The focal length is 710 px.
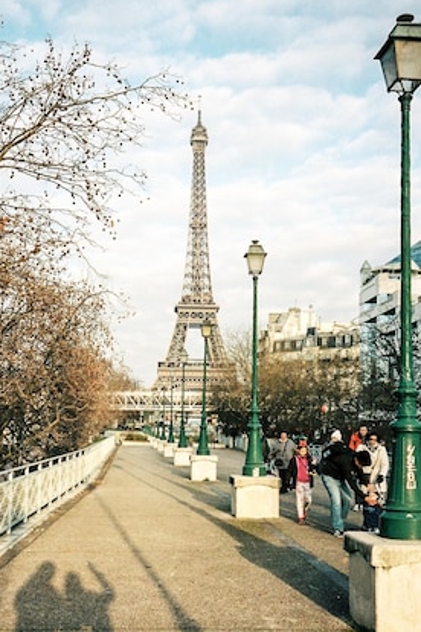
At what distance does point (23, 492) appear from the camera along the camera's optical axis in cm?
1187

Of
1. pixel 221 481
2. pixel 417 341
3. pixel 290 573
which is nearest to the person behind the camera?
pixel 290 573

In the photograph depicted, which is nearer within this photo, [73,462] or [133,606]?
[133,606]

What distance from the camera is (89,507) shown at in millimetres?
15123

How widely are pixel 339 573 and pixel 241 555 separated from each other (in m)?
1.59

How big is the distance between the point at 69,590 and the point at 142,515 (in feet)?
21.8

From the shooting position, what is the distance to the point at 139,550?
951 centimetres

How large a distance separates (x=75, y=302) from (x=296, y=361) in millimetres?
38822

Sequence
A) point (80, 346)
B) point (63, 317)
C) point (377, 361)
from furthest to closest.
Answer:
point (377, 361), point (80, 346), point (63, 317)

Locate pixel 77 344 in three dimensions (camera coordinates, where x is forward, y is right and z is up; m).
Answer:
(16.70, -3.15, -0.69)

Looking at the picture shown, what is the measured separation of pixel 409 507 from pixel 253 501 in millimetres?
7576

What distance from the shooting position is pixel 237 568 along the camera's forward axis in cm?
827

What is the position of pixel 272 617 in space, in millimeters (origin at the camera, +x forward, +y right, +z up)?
(6089, 544, -2647)

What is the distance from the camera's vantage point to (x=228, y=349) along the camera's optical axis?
188ft

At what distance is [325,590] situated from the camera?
7.20m

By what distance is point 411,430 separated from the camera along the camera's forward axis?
5.97m

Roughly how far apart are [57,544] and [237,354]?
46.1 m

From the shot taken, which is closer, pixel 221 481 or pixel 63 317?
pixel 63 317

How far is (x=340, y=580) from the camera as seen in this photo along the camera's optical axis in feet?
25.2

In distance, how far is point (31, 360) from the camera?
1068 centimetres

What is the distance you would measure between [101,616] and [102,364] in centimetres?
1435

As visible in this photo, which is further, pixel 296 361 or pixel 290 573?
pixel 296 361

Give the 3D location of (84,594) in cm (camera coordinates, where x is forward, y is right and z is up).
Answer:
(689, -126, -279)
